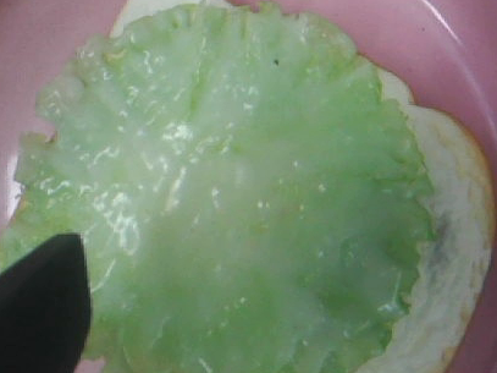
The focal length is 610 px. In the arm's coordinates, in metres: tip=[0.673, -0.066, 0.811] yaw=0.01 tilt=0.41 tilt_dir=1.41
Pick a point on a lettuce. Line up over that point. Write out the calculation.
Lettuce: pixel (233, 170)
Spot straight below the gripper: (273, 228)
Offset right in the image ~ -0.011 m
Offset up in the image ~ 0.015 m
Image right, in the arm's axes = (cos(yaw), sin(yaw)) = (cos(0.01), sin(0.01)) = (1.000, 0.010)
Image up, in the arm's axes = (-sin(yaw), cos(yaw)) = (-0.010, 1.000)
Move = offset right * image right + offset up * image up = -0.011 * (1.000, 0.010) + 0.015 * (-0.010, 1.000) = (-0.011, 0.015) m
Target = tip + move = (0.673, -0.066) + (-0.011, 0.015) = (0.662, -0.051) m
Length of the move = sqrt((-0.011)**2 + 0.015**2) = 0.019 m
Lined up to begin with (within 0.02 m)? 0.019 < 0.02, so yes
